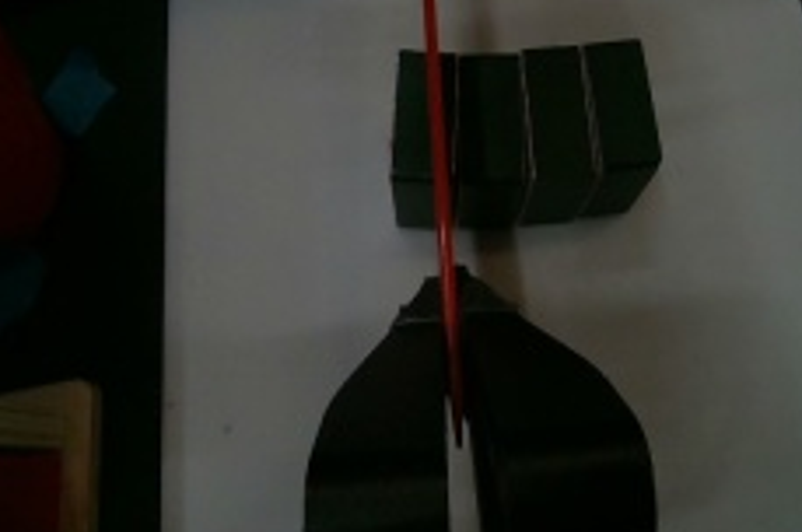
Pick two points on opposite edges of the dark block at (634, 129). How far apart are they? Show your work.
Actual size ~ 1.9 cm
Opposite edges: (591, 129), (658, 130)
Size in pixels = sqrt((658 - 591)**2 + (130 - 129)**2) = 67 px
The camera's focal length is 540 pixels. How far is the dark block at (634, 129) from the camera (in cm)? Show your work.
Depth = focal length * actual size / size in pixels = 540 * 1.9 / 67 = 15.3 cm
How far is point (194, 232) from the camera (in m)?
0.18
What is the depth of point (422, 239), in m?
0.18
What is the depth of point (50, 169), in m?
0.19
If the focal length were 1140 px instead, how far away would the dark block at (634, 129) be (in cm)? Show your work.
Depth = focal length * actual size / size in pixels = 1140 * 1.9 / 67 = 32.3 cm
